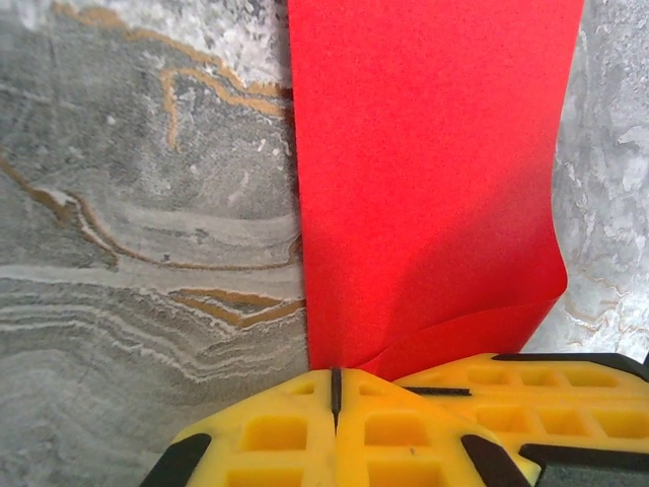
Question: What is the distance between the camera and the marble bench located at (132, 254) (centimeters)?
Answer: 6.3 centimeters, roughly.

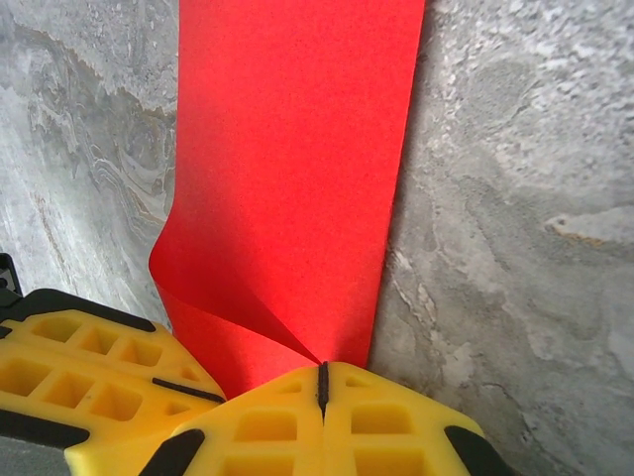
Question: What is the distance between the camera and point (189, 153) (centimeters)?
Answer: 12.8 centimeters, roughly.

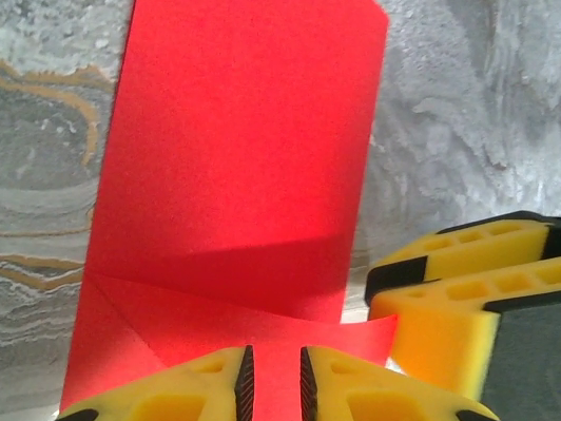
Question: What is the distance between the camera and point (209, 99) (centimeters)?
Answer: 11.0 centimeters, roughly.

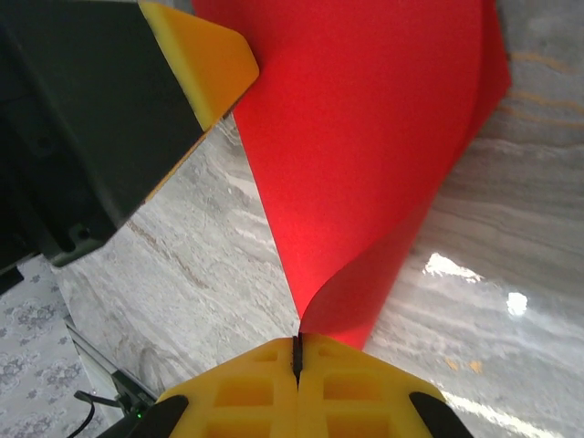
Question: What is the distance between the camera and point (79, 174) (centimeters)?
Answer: 9.1 centimeters, roughly.

